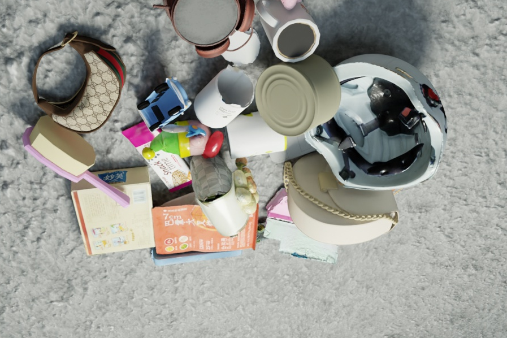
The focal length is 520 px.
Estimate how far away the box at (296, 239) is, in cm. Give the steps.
Opposite edges: (273, 196), (334, 263)
Actual span ≈ 21.4 cm
Apparent span = √((334 - 273)² + (263 - 196)²) = 91 px
Distance from the camera = focal length × actual span / apparent span = 520 × 21.4 / 91 = 122.3 cm
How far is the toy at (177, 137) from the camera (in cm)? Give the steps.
Opposite edges: (143, 149), (221, 147)
Actual span ≈ 14.1 cm
Apparent span = √((221 - 143)² + (149 - 147)²) = 78 px
Distance from the camera = focal length × actual span / apparent span = 520 × 14.1 / 78 = 94.0 cm
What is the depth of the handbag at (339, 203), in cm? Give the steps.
Opposite edges: (284, 164), (397, 222)
Actual span ≈ 25.8 cm
Apparent span = √((397 - 284)² + (222 - 164)²) = 127 px
Distance from the camera = focal length × actual span / apparent span = 520 × 25.8 / 127 = 105.6 cm
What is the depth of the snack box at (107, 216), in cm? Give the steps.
Opposite edges: (108, 170), (118, 251)
Actual span ≈ 17.3 cm
Apparent span = √((118 - 108)² + (251 - 170)²) = 82 px
Distance from the camera = focal length × actual span / apparent span = 520 × 17.3 / 82 = 109.7 cm
